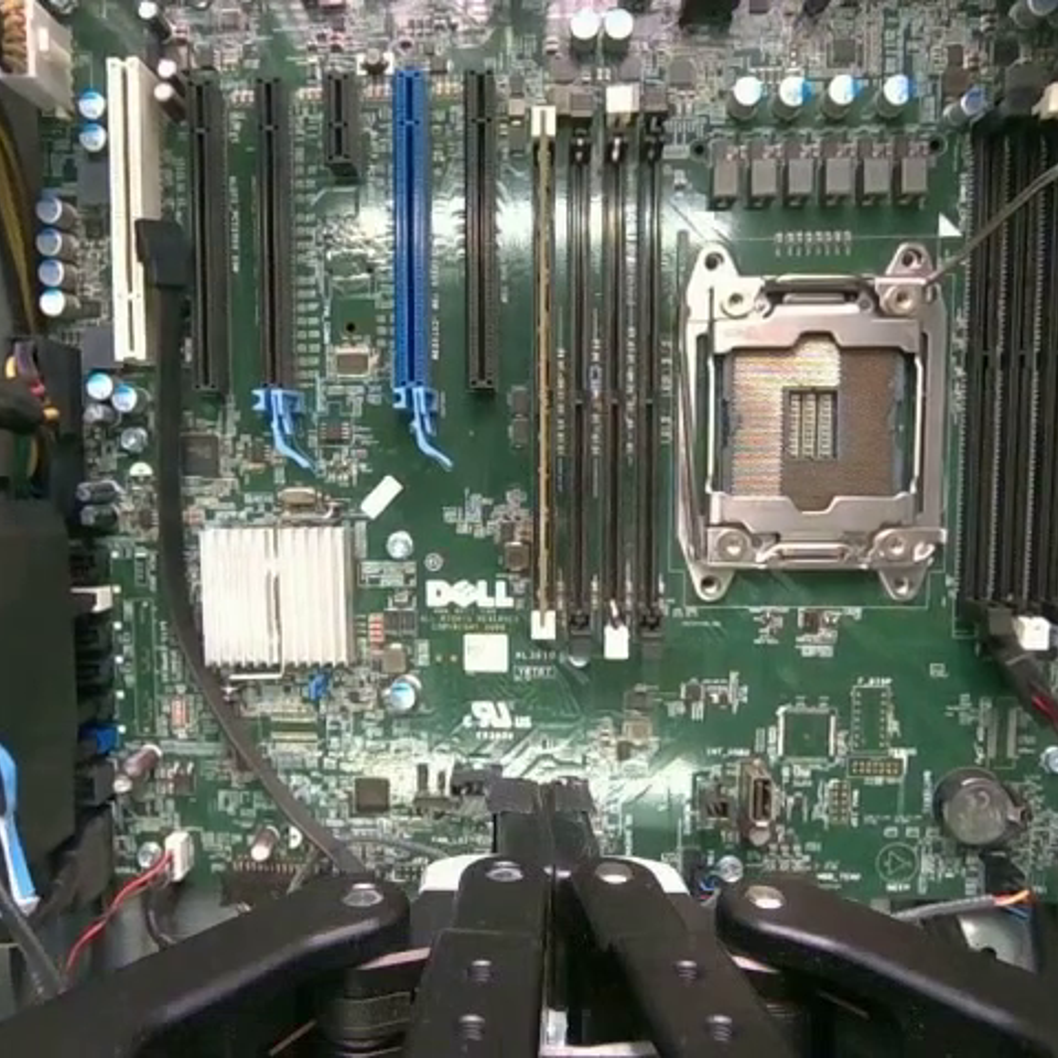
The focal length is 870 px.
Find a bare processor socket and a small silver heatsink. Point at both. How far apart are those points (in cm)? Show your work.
Bare processor socket: pixel (812, 419), depth ≈ 25.3 cm
Small silver heatsink: pixel (274, 596), depth ≈ 26.2 cm
Offset across the image ≈ 16.7 cm
Depth offset = 26.2 − 25.3 = 0.9 cm
Straight-line distance = √(offset across the image² + depth offset²) = √(16.7² + 0.9²) = 16.7 cm
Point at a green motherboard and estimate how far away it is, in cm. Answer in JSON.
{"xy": [505, 662], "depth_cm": 26.7}
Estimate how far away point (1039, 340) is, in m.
0.249
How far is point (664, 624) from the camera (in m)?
0.263
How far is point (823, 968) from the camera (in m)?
0.091
